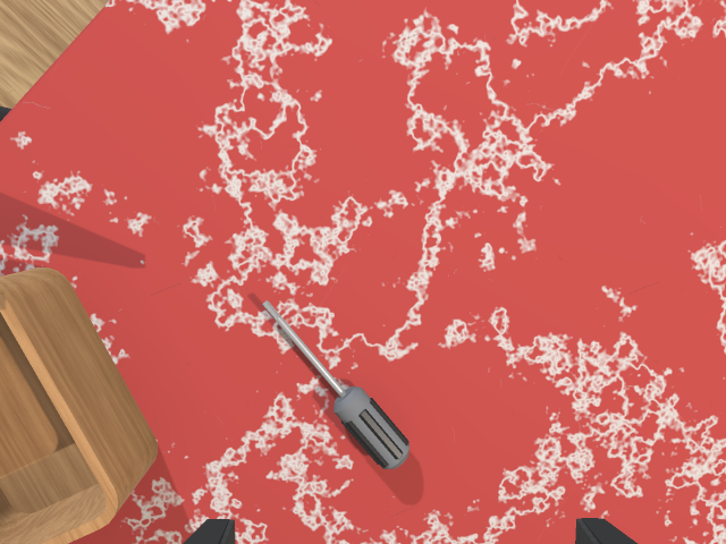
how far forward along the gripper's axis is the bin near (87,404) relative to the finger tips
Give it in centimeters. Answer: approximately 13.6cm
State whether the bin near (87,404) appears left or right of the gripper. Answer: left
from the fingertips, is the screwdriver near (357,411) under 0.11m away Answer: no
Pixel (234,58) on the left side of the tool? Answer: yes
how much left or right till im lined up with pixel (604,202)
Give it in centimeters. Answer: right by 11.2cm
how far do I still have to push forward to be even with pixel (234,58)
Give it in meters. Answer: approximately 0.168m
